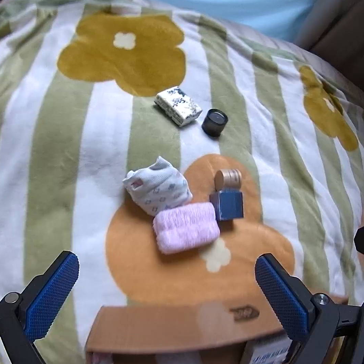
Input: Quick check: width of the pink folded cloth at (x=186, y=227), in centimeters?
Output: 5.3
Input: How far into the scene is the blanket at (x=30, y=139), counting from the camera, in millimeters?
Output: 234
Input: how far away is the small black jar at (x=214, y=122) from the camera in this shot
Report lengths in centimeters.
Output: 30.2
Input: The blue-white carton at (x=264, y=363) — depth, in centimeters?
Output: 20.7
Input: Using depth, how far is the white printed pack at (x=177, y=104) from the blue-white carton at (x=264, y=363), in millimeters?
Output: 406
